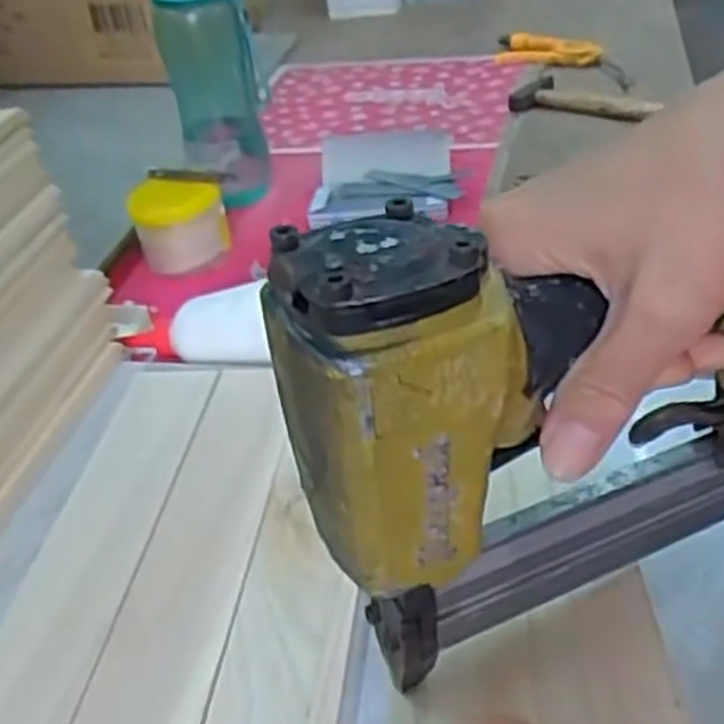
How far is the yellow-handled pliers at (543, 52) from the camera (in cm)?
108.5
